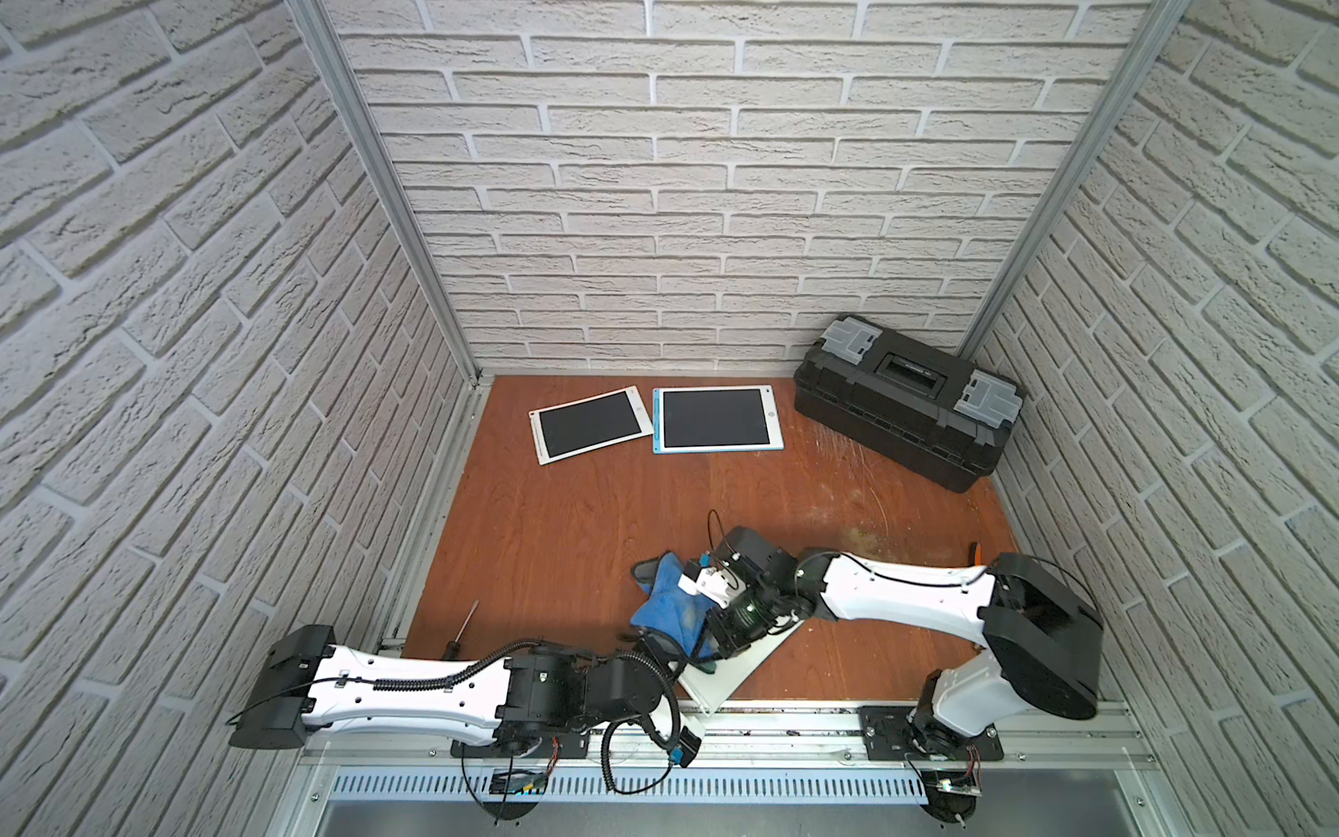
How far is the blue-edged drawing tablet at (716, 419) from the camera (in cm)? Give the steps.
Physical size ≈ 29.2 cm
Opposite edges: (651, 421), (780, 417)
Size in pixels = √((780 - 651)² + (421 - 417)²) = 129 px
Focal length ≈ 510 px
Distance from the camera = focal length · physical size / size in pixels = 510 · 29.2 / 129 = 115.4 cm
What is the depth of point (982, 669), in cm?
56.0
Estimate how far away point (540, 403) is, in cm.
117.1
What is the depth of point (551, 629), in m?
0.85
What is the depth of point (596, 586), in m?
0.89
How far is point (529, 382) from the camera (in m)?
1.22
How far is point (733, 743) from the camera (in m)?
0.75
